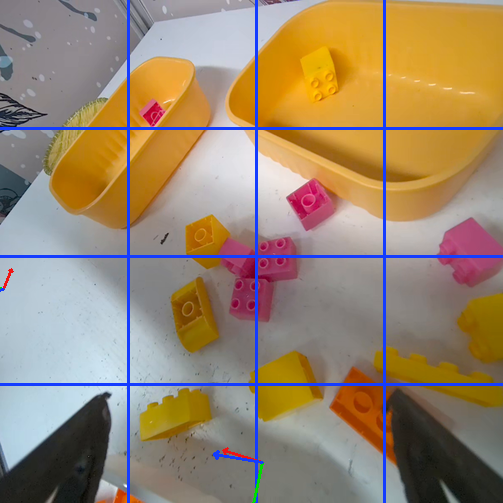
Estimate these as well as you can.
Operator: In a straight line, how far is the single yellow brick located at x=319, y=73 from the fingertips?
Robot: 0.321 m
